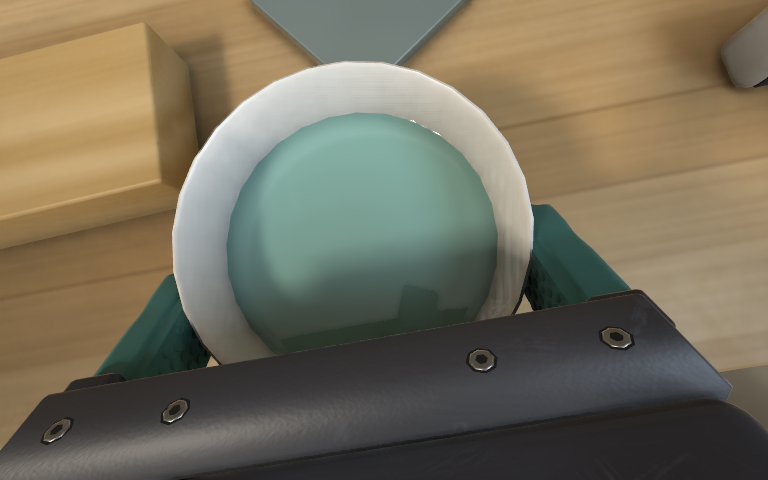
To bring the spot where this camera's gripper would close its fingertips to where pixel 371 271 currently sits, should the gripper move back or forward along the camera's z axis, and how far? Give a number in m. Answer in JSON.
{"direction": "back", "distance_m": 0.025}

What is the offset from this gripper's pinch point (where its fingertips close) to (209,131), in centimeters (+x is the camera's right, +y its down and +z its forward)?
(-9.3, -5.7, 6.8)

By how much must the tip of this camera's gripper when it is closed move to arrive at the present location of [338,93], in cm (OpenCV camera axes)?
(-0.5, -4.2, -2.6)

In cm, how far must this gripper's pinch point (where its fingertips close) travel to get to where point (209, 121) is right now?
13.2

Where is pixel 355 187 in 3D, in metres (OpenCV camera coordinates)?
(-0.010, -0.019, 0.133)

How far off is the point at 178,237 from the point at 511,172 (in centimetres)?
9.9

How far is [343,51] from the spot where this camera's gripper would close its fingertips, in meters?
0.116

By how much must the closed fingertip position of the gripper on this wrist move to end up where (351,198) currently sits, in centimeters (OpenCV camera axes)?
(-0.2, -0.8, -2.0)

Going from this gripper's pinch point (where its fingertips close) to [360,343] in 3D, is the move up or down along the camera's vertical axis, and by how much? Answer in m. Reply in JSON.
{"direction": "down", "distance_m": 0.025}

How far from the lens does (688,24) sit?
0.676 feet

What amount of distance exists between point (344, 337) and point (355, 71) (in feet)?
0.280

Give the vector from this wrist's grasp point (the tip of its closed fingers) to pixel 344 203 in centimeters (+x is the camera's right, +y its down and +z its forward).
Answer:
(-0.4, -0.6, -2.0)

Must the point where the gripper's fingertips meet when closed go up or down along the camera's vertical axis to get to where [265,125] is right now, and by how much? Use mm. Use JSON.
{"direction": "up", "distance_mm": 32}

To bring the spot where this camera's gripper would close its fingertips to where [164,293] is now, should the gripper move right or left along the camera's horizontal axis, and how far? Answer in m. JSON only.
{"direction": "left", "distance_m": 0.058}

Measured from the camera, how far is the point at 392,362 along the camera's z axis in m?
0.061

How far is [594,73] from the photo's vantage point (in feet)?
0.675

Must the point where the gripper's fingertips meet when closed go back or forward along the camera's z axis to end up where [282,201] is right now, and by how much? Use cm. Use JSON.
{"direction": "back", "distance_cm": 1.8}

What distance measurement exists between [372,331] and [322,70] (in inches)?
3.33

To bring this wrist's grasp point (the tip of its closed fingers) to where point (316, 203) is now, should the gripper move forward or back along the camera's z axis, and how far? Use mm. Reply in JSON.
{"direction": "back", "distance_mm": 19}

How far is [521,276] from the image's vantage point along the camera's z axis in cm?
10.0
